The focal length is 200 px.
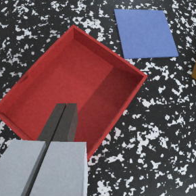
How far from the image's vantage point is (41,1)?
0.279 metres

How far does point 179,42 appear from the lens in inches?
11.34

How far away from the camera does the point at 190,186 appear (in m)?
0.229

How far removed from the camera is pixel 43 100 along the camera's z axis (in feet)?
0.772

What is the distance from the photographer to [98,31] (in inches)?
10.81

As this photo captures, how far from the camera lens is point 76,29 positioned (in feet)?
0.780

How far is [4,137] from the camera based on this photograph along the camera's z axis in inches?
8.65

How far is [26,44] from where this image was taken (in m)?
0.256

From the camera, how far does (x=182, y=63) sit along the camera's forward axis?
277 mm
